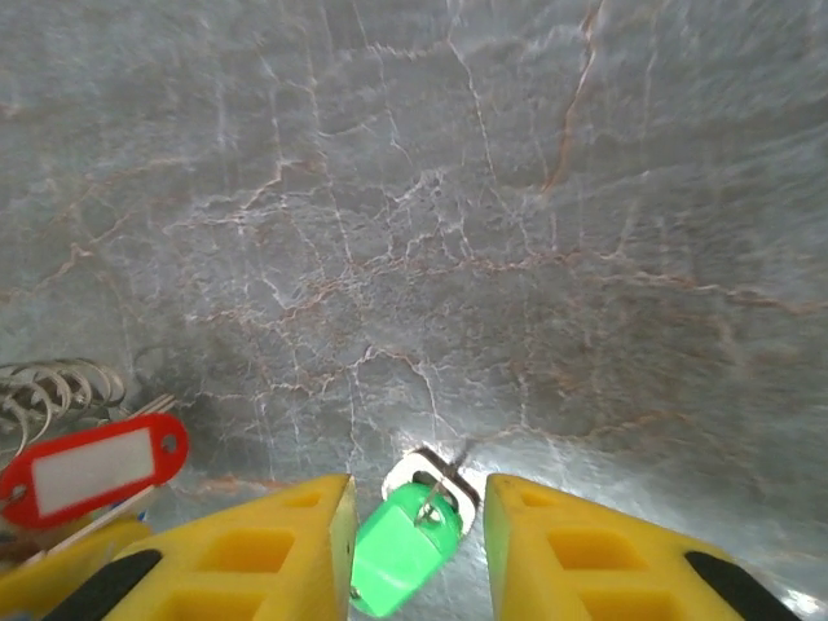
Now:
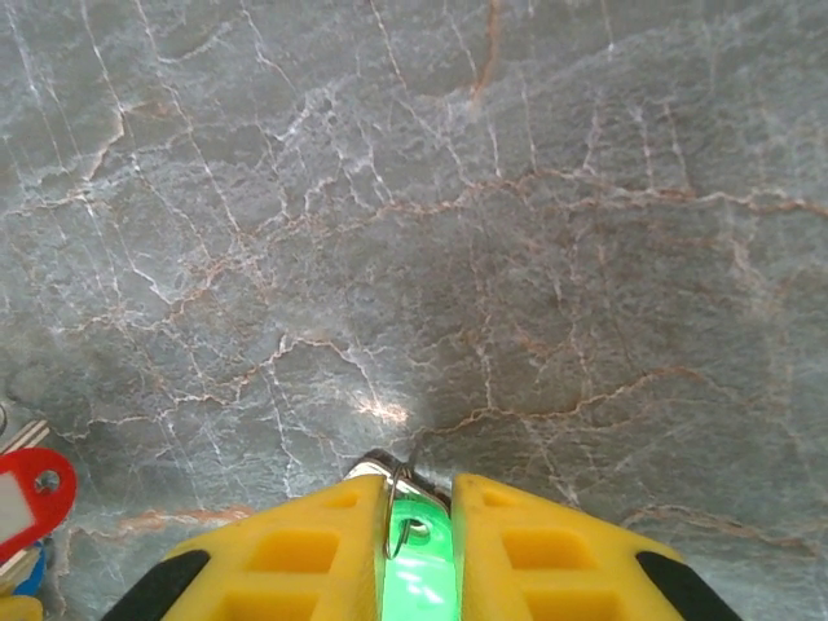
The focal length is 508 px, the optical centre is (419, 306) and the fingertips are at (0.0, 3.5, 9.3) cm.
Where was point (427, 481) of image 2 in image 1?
[463, 479]
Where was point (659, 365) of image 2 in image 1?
[658, 408]
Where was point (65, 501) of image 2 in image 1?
[179, 460]
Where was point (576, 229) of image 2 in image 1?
[606, 297]
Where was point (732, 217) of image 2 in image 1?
[722, 304]
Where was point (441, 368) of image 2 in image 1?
[489, 388]
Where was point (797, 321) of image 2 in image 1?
[765, 389]
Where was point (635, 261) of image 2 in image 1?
[648, 327]
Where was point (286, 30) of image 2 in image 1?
[415, 127]
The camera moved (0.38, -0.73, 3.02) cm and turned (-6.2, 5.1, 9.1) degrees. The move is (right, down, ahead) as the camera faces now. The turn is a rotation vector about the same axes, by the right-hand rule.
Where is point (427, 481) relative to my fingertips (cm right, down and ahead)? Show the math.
Same point in image 1: (463, 479)
Lens distortion: small
Corrected for the turn = (463, 479) rotated by (6.2, -5.1, -9.1) degrees = (439, 414)
Disparity in y = 414 - 481 = -67 px
Pixels from centre = 414 - 306 = 108 px
Depth = (focal length * move down - pixels from centre * move ahead) / disparity = (508 * (-0.73) - 108 * 3.02) / (-67) = (-370.84 - 326.16) / (-67) = -697 / (-67) = 10.4 cm
Right of the camera = (x - centre x) * depth / focal length = (427 - 419) * 10.4 / 508 = 0.2 cm
Down from the camera = (y - centre y) * depth / focal length = (481 - 306) * 10.4 / 508 = 3.6 cm
From the fingertips = (right, down, depth) - fingertips = (0.2, 3.6, 10.4) - (0.0, 3.5, 9.3) = (0.2, 0.1, 1.1) cm
Between the fingers? maybe
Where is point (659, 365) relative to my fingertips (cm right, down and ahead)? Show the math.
Same point in image 1: (658, 408)
Lens distortion: small
Corrected for the turn = (658, 408) rotated by (6.2, -5.1, -9.1) degrees = (611, 316)
Disparity in y = 316 - 365 = -49 px
Pixels from centre = 316 - 306 = 10 px
Depth = (focal length * move down - pixels from centre * move ahead) / disparity = (508 * (-0.73) - 10 * 3.02) / (-49) = (-370.84 - 30.2) / (-49) = -401.04 / (-49) = 8.2 cm
Right of the camera = (x - centre x) * depth / focal length = (659 - 419) * 8.2 / 508 = 3.9 cm
Down from the camera = (y - centre y) * depth / focal length = (365 - 306) * 8.2 / 508 = 1.0 cm
From the fingertips = (right, down, depth) - fingertips = (3.9, 1.0, 8.2) - (0.0, 3.5, 9.3) = (3.9, -2.5, -1.1) cm
Between the fingers? no
